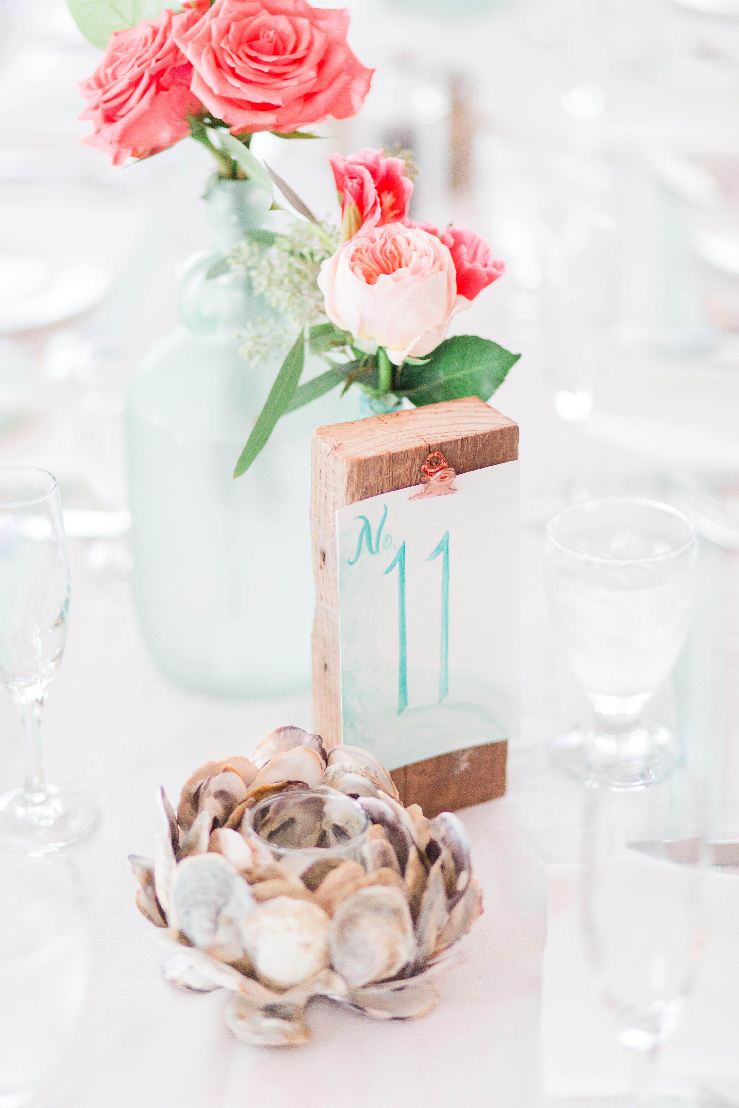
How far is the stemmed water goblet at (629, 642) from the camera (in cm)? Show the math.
Opposite edges: (620, 497), (620, 789)
Real span ≈ 15.7 cm
Span in pixels = 789 − 497 = 292 px
Focal length ≈ 2520 px
Depth = focal length × real span / span in pixels = 2520 × 15.7 / 292 = 135.5 cm
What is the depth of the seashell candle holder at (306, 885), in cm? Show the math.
Opposite edges: (135, 892), (481, 892)
Real span ≈ 16.7 cm
Span in pixels = 481 − 135 = 346 px
Depth = focal length × real span / span in pixels = 2520 × 16.7 / 346 = 121.6 cm
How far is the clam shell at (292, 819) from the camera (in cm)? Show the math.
Opposite edges: (252, 818), (323, 818)
Real span ≈ 3.6 cm
Span in pixels = 323 − 252 = 71 px
Depth = focal length × real span / span in pixels = 2520 × 3.6 / 71 = 127.8 cm
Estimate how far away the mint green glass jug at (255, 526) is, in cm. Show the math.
Opposite edges: (262, 189), (177, 683)
Real span ≈ 28.4 cm
Span in pixels = √((262 − 177)² + (683 − 189)²) = 501 px
Depth = focal length × real span / span in pixels = 2520 × 28.4 / 501 = 142.9 cm
